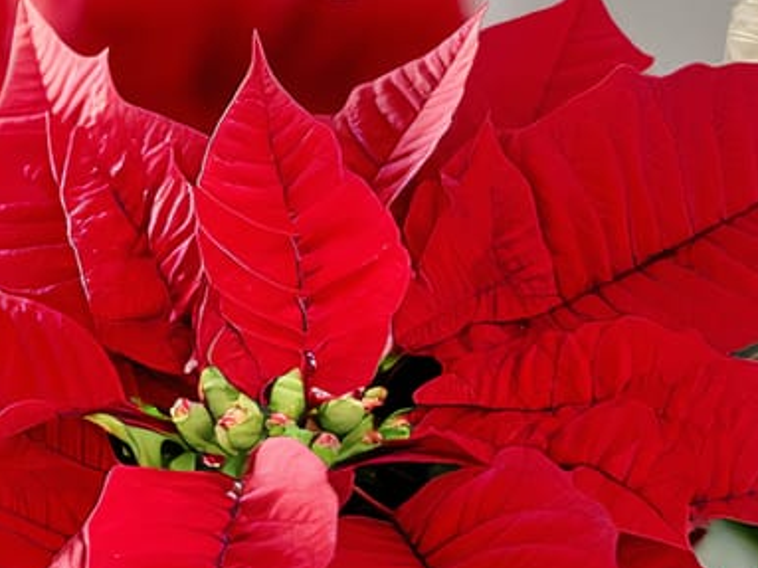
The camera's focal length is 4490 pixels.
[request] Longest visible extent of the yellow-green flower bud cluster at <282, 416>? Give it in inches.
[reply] Roughly 1.8 inches.
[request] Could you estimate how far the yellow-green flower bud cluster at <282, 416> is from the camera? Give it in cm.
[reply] It's about 77.7 centimetres away.
